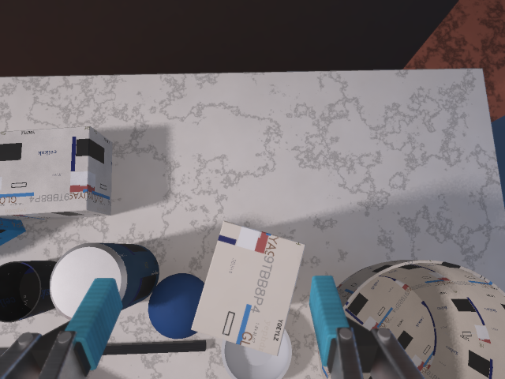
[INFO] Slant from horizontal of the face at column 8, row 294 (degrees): 89
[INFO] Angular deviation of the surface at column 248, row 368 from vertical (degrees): 56
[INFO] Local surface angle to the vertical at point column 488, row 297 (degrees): 2
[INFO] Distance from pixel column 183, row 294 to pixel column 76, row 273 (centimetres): 10.5
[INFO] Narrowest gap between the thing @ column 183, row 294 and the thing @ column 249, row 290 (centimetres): 0.7
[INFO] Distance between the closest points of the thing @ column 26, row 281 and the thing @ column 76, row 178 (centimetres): 5.2
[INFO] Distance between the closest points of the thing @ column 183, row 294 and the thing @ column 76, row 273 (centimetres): 0.7
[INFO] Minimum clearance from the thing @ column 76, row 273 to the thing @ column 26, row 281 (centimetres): 4.1
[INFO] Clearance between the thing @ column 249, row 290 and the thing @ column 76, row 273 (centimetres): 7.9
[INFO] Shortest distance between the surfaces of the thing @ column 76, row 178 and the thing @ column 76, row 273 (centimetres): 4.4
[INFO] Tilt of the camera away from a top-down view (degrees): 11
